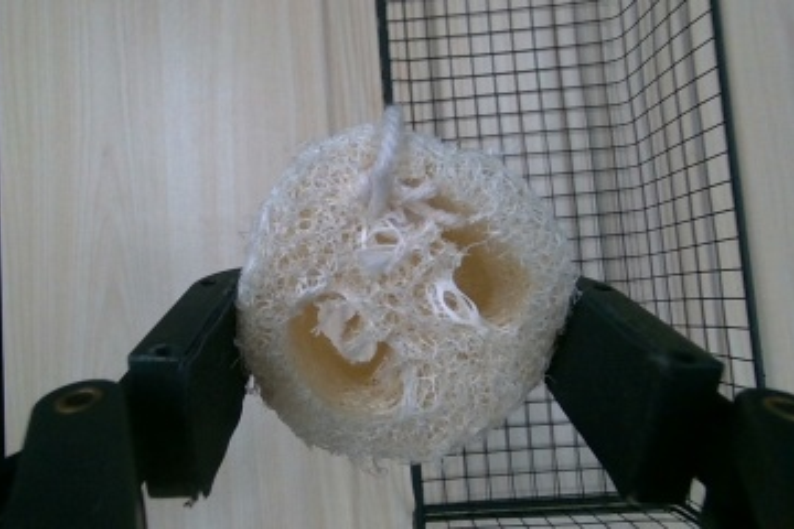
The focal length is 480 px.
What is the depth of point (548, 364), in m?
0.088
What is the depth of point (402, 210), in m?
0.079
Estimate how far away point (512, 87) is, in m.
0.286
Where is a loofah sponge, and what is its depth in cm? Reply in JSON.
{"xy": [406, 278], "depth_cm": 7.8}
